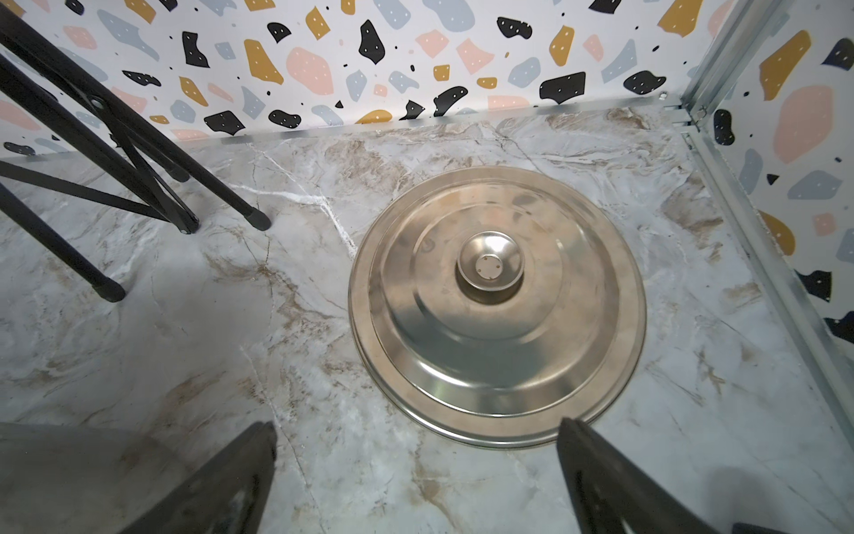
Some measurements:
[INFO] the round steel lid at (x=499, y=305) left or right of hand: Right
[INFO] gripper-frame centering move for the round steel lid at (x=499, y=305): 7 centimeters to the right, 5 centimeters down
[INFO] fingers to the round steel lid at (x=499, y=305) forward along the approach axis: 15 centimeters
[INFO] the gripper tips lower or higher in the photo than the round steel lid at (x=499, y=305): Lower
